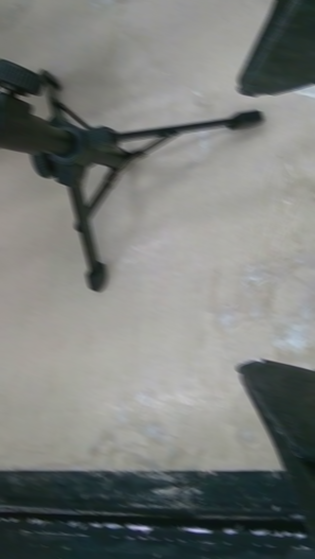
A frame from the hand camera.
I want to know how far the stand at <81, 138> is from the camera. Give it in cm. approx. 24 centimetres
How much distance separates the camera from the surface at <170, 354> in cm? approx. 34 centimetres
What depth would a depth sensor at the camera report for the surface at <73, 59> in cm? approx. 34 centimetres
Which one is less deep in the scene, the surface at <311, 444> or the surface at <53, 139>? the surface at <311, 444>
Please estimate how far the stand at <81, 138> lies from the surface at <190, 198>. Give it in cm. approx. 11 centimetres
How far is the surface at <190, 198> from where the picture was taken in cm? approx. 32 centimetres
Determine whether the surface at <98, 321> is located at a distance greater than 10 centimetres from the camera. yes
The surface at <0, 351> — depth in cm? approx. 39 centimetres
